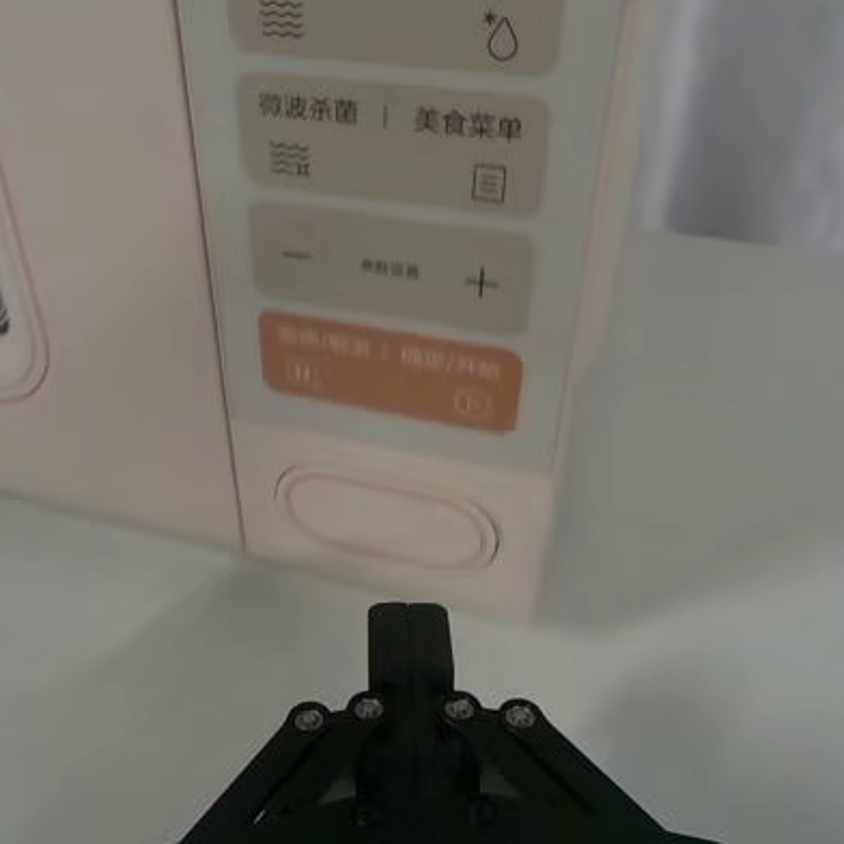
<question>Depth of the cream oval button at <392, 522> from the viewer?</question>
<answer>Depth: 214mm.</answer>
